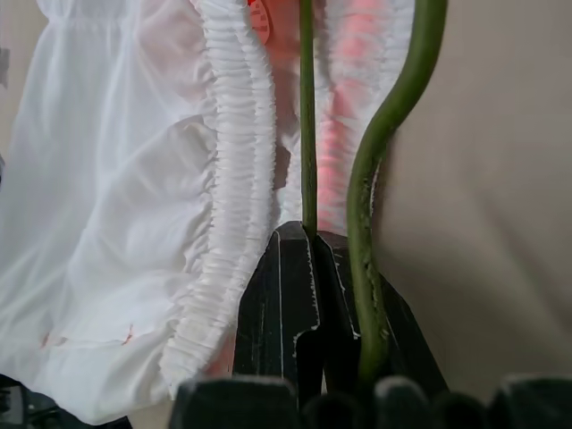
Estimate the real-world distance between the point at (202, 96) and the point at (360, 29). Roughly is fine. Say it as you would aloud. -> six centimetres
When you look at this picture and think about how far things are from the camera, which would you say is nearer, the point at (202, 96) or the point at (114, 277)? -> the point at (202, 96)
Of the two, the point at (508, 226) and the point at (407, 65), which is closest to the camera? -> the point at (407, 65)
